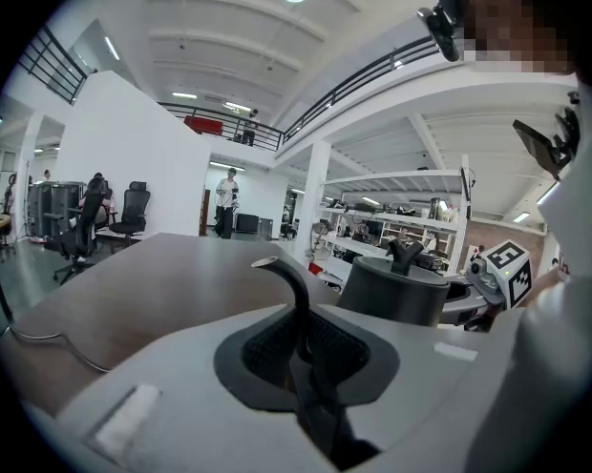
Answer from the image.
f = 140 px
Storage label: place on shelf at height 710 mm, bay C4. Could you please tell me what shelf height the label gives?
The label gives a shelf height of 710 mm.

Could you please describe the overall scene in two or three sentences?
This is a wide, fisheye-style view of a bright indoor workspace with white walls and an upper level behind dark railings. A brown table is in the foreground, with office chairs to the left and cluttered white shelves to the right. A few people can be seen in the background, and a block with a black-and-white marker pattern is on the right.

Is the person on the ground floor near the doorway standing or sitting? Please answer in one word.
Standing

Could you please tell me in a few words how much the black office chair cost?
Can't tell from the photo.

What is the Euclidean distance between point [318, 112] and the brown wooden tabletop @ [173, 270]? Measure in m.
4.01

